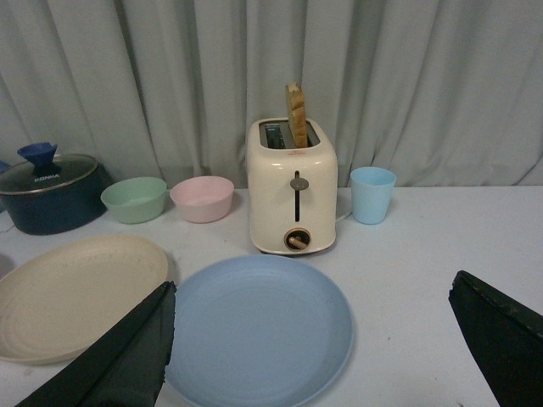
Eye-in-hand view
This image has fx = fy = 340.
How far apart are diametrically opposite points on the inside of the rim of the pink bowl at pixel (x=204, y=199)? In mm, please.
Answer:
100
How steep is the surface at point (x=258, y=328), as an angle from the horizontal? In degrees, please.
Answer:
1
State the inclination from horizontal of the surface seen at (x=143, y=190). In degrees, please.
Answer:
60
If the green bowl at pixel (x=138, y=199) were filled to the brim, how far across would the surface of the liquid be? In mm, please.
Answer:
100
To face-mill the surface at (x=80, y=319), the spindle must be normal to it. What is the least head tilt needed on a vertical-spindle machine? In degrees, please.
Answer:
1
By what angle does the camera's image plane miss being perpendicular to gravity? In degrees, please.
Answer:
60
